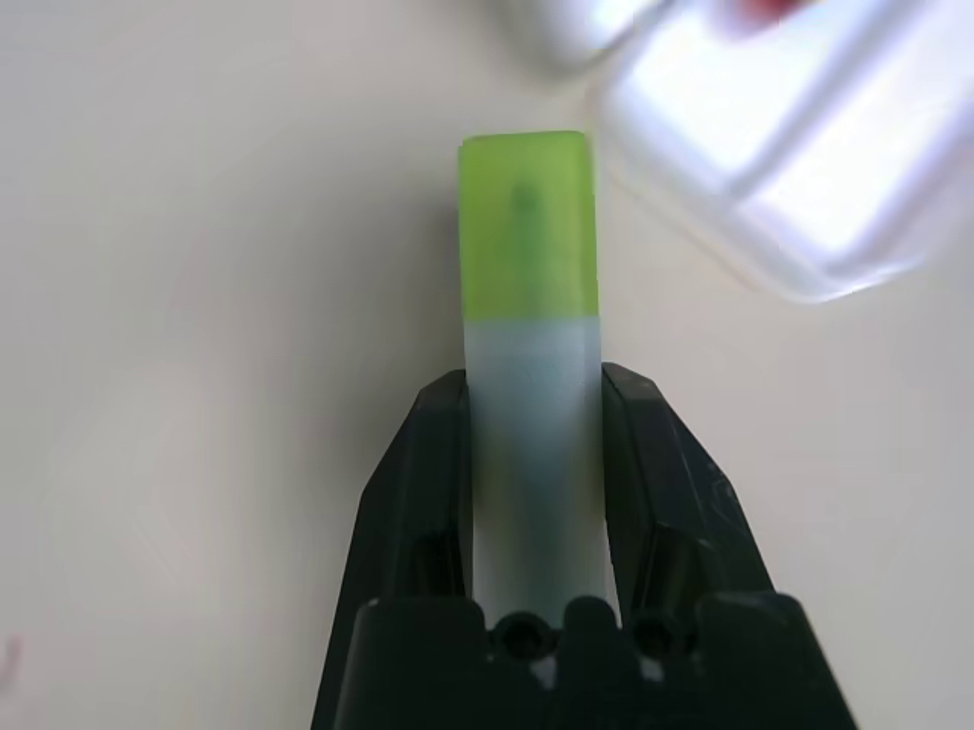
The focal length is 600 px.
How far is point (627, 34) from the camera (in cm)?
15.7
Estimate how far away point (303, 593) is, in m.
0.156
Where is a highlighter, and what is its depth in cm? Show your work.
Pixel: (528, 228)
Edge pixels: (468, 382), (600, 377)
Size in the image = sqrt((600 - 468)^2 + (382 - 377)^2) = 132 px
Real size: about 2.4 cm
Depth = focal length * real size / size in the image = 600 * 2.4 / 132 = 10.9 cm
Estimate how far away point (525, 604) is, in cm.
11.1
